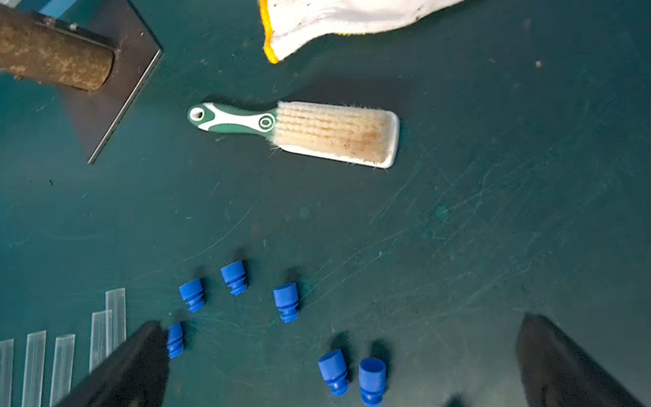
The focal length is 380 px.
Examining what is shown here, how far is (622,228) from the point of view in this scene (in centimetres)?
18.8

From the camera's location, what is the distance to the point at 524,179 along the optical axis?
0.209 m

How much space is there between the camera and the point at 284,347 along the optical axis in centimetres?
28.6

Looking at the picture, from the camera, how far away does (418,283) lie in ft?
0.784

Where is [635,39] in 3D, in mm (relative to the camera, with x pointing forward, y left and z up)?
(181, -159, 78)

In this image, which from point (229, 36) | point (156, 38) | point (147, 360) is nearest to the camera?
point (147, 360)

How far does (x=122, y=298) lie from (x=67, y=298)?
0.297ft

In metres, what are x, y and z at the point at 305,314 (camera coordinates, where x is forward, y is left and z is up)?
(0.278, 0.013, -0.066)

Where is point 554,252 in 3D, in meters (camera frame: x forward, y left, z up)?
(0.203, -0.119, -0.022)

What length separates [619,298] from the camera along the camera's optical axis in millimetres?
189

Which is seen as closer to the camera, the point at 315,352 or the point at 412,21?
the point at 412,21

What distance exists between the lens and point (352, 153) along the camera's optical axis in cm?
23.6

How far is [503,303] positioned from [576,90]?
0.372 feet

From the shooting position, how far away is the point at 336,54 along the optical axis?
0.887ft

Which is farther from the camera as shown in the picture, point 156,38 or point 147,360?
point 156,38

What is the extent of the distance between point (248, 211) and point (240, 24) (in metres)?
0.154

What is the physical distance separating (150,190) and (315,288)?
19.5cm

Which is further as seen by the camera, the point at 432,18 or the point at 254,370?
the point at 254,370

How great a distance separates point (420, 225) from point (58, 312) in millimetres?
389

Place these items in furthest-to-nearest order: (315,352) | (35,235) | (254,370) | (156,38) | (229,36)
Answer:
(35,235) → (156,38) → (229,36) → (254,370) → (315,352)

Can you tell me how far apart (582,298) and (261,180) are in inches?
8.42

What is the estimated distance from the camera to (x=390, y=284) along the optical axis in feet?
0.813

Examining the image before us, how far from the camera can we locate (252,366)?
29.9 centimetres
